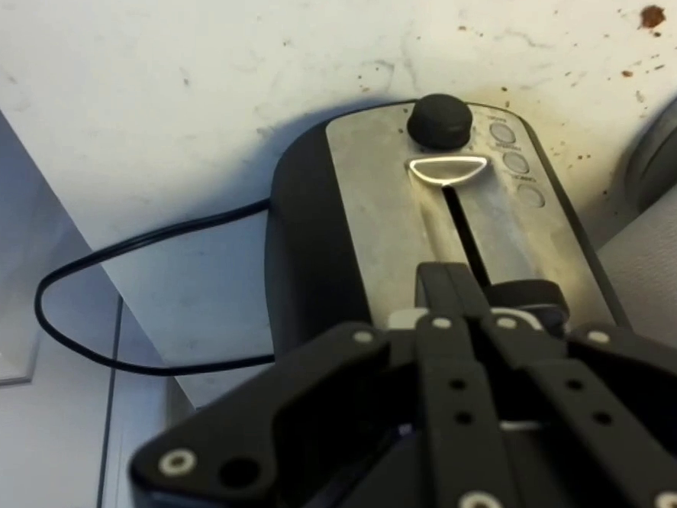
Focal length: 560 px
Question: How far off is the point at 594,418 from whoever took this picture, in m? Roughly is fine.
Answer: Approx. 0.09 metres.

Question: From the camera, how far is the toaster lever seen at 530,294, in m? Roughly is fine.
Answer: Approx. 0.20 metres.

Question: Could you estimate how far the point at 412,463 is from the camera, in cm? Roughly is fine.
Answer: Approx. 9 centimetres.

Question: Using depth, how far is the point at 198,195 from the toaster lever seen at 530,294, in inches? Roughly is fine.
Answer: Approx. 8 inches.

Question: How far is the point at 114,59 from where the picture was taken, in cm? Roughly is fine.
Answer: Approx. 25 centimetres.

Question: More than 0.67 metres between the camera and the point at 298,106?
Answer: No.

